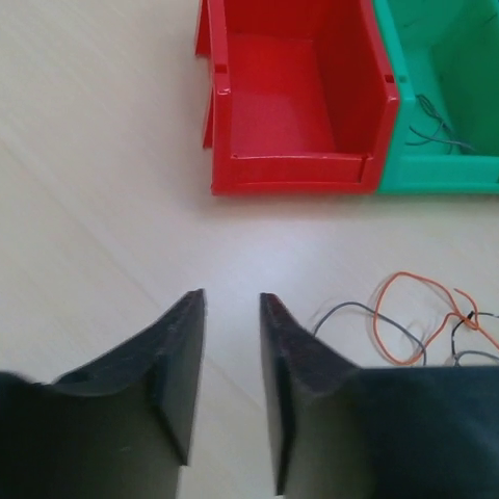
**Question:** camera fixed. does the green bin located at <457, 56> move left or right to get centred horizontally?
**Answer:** Left

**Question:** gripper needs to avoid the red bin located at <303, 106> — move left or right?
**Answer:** Left

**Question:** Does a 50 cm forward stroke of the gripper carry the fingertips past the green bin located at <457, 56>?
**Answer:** Yep

